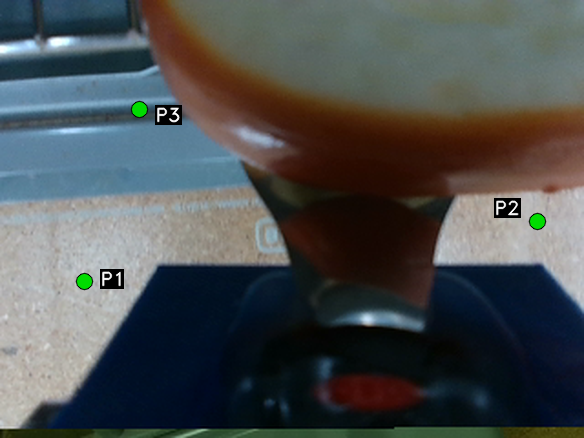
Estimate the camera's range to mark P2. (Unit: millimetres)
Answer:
245
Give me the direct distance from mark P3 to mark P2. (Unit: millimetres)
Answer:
175
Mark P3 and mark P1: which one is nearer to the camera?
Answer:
mark P3
